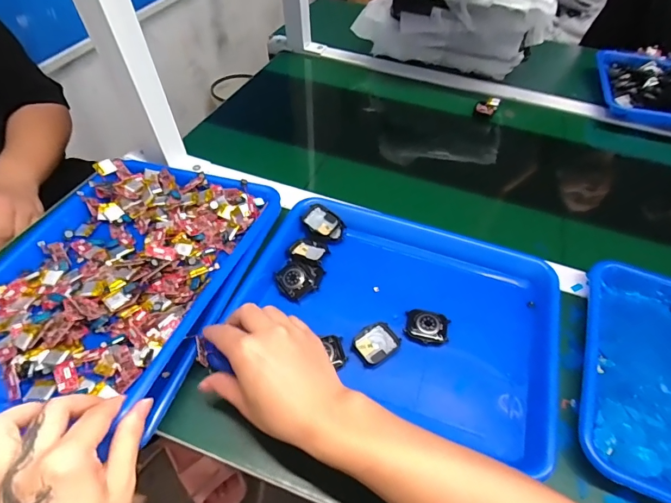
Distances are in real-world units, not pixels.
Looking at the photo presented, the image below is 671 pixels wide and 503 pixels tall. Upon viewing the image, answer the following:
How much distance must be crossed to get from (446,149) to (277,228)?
0.508 metres

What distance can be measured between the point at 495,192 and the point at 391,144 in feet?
1.374

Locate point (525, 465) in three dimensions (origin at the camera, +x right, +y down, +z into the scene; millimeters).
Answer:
(167, 188, 335)

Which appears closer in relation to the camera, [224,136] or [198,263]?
[198,263]

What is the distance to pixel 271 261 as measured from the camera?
46.8cm

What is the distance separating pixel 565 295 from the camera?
0.447 meters

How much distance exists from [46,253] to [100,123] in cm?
80.0

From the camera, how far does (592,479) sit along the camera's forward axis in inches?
13.29

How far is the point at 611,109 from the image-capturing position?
669mm

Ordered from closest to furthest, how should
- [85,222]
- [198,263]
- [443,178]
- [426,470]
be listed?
[426,470], [198,263], [85,222], [443,178]

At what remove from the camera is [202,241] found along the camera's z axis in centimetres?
46.8

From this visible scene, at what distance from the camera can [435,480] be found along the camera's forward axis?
0.258m

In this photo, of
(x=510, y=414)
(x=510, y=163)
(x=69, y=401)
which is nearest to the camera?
(x=69, y=401)

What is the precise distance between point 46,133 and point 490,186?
40.74 inches

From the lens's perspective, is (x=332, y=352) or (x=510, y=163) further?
(x=510, y=163)

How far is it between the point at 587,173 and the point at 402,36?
2.572 ft

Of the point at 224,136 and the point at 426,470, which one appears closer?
the point at 426,470

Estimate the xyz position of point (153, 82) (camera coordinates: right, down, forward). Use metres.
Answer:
(-0.224, -0.209, 0.503)

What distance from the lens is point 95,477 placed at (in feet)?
0.858

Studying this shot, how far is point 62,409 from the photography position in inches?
11.14

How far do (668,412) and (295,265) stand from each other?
15.91 inches

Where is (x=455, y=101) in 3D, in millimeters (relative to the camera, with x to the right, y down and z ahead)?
(224, -281, 719)

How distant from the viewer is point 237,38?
5.136 feet
